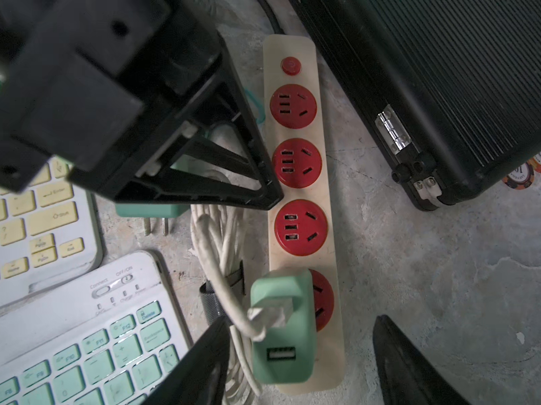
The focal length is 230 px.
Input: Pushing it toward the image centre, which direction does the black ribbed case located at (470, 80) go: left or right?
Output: left
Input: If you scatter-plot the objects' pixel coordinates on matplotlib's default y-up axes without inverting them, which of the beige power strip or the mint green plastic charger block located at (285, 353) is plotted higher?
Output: the mint green plastic charger block
